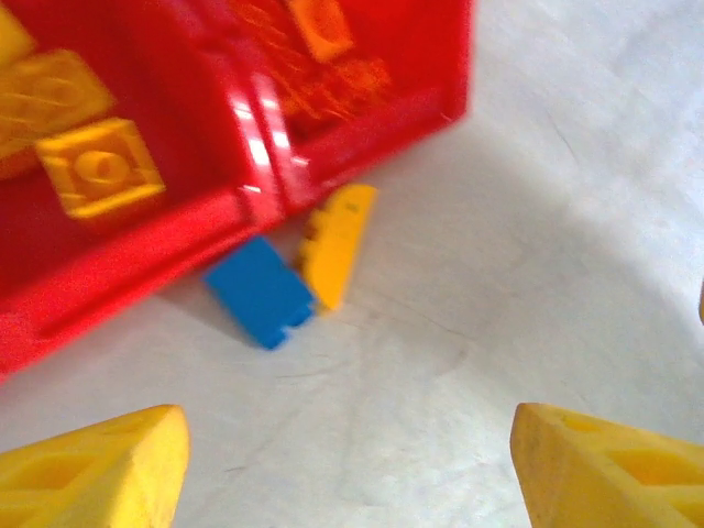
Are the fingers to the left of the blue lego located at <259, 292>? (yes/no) No
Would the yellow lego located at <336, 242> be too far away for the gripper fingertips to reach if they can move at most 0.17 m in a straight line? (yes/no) No
